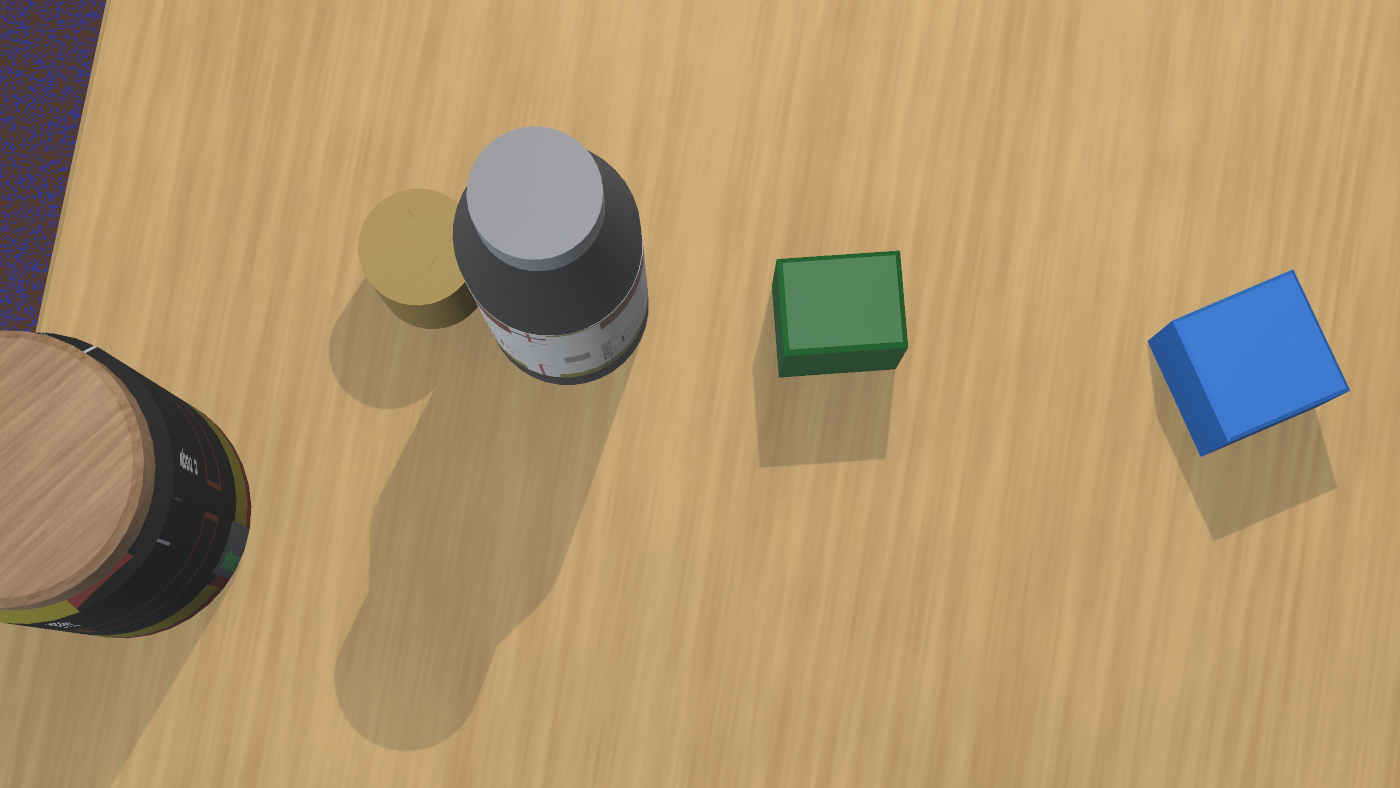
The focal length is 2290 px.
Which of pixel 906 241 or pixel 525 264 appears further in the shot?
pixel 906 241

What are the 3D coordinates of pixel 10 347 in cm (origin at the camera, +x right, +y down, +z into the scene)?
(-15.5, -1.0, 51.6)

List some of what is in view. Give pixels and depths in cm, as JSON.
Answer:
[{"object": "cylinder", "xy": [416, 259], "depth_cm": 60.4}, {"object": "bottle", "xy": [553, 255], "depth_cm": 50.1}]

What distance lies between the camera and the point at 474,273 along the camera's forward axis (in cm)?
53.6

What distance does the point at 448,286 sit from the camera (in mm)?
603

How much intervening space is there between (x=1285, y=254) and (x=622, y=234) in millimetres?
213

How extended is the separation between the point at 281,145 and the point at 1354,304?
1.000 ft

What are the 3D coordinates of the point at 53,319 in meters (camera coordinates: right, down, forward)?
(-0.180, -0.021, 0.639)

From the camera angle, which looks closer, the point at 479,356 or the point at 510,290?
the point at 510,290

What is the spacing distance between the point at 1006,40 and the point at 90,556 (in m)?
0.297

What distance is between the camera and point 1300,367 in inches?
23.72

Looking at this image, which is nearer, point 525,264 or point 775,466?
point 525,264

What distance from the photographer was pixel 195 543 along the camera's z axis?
1.861 ft

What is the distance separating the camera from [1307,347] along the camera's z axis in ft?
1.979

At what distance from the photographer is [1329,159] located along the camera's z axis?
64.7 cm

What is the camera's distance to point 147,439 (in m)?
0.522

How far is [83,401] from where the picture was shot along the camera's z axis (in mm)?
515

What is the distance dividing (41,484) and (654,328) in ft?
0.621
